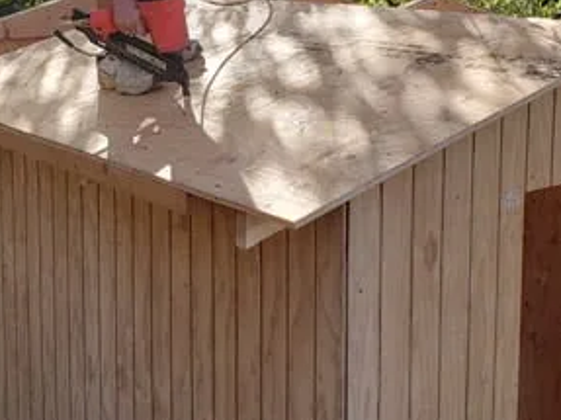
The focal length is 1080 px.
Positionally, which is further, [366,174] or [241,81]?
[241,81]

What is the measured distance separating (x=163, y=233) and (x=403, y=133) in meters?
0.87

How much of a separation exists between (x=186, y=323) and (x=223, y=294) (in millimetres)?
222

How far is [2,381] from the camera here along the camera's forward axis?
4275 mm

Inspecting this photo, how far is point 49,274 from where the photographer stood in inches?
153

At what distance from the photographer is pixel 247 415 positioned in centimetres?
307

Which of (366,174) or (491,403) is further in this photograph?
(491,403)

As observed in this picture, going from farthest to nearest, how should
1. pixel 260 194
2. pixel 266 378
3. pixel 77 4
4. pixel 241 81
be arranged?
pixel 77 4 → pixel 241 81 → pixel 266 378 → pixel 260 194

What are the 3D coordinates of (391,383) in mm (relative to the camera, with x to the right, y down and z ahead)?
(285, 451, 2918)

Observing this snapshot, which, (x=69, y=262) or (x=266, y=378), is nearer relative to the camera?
(x=266, y=378)

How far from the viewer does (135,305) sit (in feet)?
11.3

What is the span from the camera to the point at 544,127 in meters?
3.24

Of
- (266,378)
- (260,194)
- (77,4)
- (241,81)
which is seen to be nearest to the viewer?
(260,194)

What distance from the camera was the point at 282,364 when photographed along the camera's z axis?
2940 mm

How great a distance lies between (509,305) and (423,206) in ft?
1.67

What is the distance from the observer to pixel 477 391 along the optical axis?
321 centimetres

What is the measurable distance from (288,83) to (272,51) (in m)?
0.45

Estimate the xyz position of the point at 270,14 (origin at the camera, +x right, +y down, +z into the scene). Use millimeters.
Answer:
(-40, -804, 4429)

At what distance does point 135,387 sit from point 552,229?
2.28m

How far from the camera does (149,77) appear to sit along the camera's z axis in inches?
141

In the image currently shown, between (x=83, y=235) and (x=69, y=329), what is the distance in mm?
362

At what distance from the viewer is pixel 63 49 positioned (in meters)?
4.46

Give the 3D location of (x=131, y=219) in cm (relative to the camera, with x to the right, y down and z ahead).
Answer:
(-47, 3, 342)
